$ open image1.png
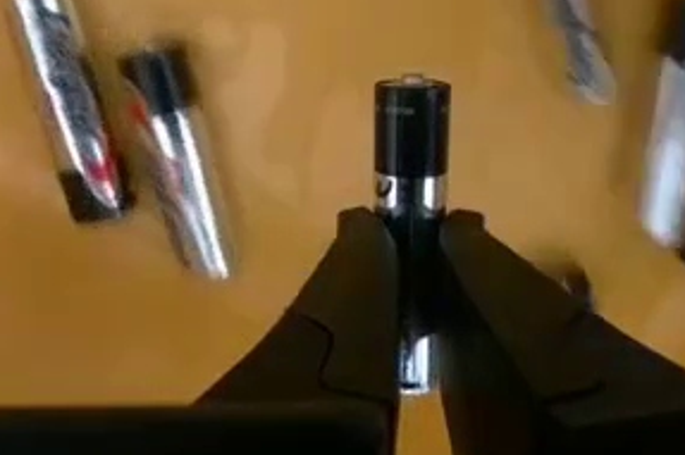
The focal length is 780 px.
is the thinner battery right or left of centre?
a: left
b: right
a: left
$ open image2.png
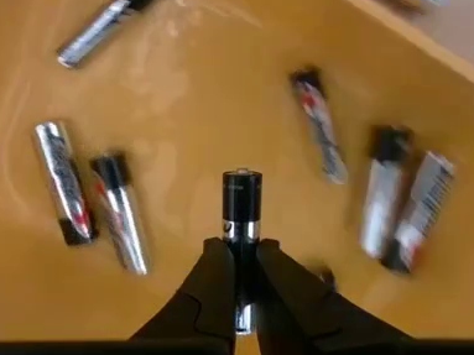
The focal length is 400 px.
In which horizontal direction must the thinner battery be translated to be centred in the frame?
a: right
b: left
a: right
